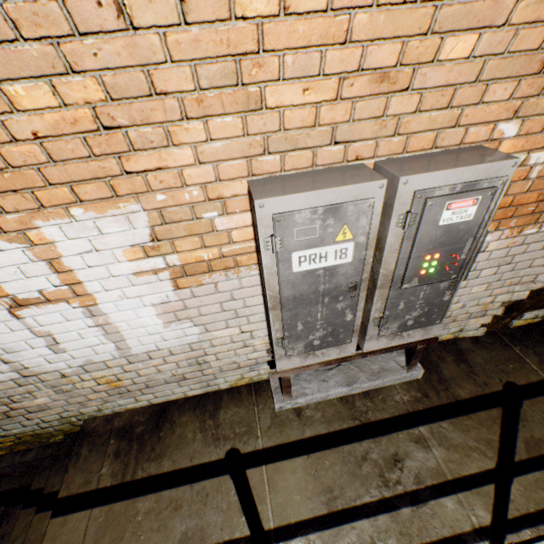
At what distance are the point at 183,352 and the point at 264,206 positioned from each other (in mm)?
1464

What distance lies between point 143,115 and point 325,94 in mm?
714

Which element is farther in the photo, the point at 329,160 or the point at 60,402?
the point at 60,402

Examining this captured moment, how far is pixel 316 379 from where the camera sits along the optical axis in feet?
7.88

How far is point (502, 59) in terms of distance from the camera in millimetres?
1131

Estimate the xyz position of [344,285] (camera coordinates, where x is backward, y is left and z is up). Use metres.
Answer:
(-1.51, -0.40, -0.07)

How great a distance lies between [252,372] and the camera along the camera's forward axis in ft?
8.06

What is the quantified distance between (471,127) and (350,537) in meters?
2.46

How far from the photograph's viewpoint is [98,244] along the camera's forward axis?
1.39 m

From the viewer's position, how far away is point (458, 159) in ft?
4.23

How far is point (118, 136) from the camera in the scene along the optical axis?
41.9 inches

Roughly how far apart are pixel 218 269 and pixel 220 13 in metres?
1.14

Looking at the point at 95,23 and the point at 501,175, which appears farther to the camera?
the point at 501,175

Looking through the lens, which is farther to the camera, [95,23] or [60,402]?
[60,402]

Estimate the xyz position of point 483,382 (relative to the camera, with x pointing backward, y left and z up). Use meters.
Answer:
(-2.38, -1.85, -0.96)

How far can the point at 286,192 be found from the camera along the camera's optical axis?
116 centimetres

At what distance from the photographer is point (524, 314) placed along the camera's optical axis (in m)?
2.68

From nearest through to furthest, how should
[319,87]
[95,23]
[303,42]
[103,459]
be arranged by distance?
[95,23] → [303,42] → [319,87] → [103,459]

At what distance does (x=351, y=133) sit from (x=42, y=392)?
2759 mm

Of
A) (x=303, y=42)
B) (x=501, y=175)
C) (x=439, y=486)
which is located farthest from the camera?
(x=439, y=486)

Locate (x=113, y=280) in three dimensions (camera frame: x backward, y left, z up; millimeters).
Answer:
(-1558, 908, -46)

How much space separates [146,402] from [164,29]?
262cm

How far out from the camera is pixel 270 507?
1.85 metres
